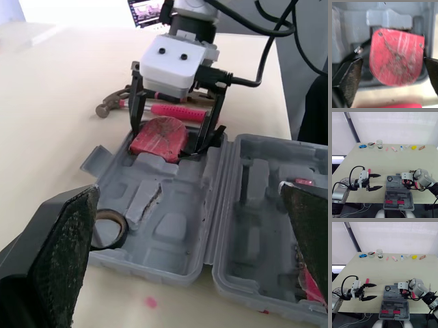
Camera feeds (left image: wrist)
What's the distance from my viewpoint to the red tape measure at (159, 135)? about 32.2 cm
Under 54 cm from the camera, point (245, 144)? yes
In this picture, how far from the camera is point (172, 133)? about 32.3 cm
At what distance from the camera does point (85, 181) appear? about 29.2 cm
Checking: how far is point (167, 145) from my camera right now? about 31.0 cm
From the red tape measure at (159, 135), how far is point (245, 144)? about 10.1 cm
